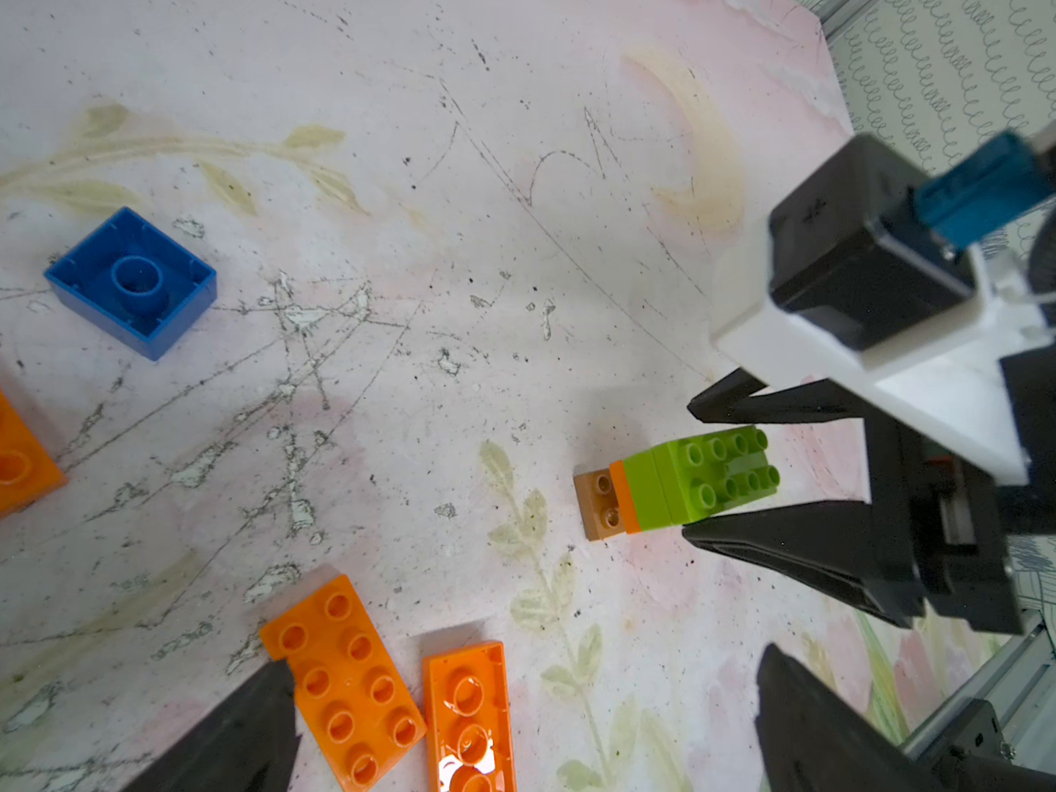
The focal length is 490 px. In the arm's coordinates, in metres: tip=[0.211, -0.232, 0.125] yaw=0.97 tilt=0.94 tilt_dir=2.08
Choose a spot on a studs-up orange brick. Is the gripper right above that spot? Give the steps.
Studs-up orange brick: pixel (354, 700)
Spot straight below the gripper: (384, 646)
Gap right in the image ≈ -0.009 m
Gap up in the image ≈ -0.016 m
Image right, in the arm's axes = (cos(yaw), sin(yaw)) = (cos(0.97), sin(0.97)) = (0.565, 0.825)
Image up, in the arm's axes = (-sin(yaw), cos(yaw)) = (-0.825, 0.565)
Move = gap right * image right + gap up * image up = -0.009 * (0.565, 0.825) + (-0.016) * (-0.825, 0.565) = (0.008, -0.016) m
New position = tip + move = (0.211, -0.232) + (0.008, -0.016) = (0.219, -0.248) m
Length of the move = sqrt(0.008^2 + (-0.016)^2) = 0.018 m
Lined up (within 0.02 m)? 0.018 < 0.02, so yes
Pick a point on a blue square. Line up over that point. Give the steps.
Blue square: pixel (128, 279)
Spot straight below the gripper: (384, 646)
Gap right in the image ≈ -0.097 m
Gap up in the image ≈ 0.108 m
Image right, in the arm's axes = (cos(yaw), sin(yaw)) = (cos(0.97), sin(0.97)) = (0.565, 0.825)
Image up, in the arm's axes = (-sin(yaw), cos(yaw)) = (-0.825, 0.565)
Move = gap right * image right + gap up * image up = -0.097 * (0.565, 0.825) + 0.108 * (-0.825, 0.565) = (-0.144, -0.019) m
New position = tip + move = (0.211, -0.232) + (-0.144, -0.019) = (0.067, -0.251) m
Length of the move = sqrt((-0.144)^2 + (-0.019)^2) = 0.145 m
Lined up already (within 0.02 m)? 0.145 >= 0.02, so no
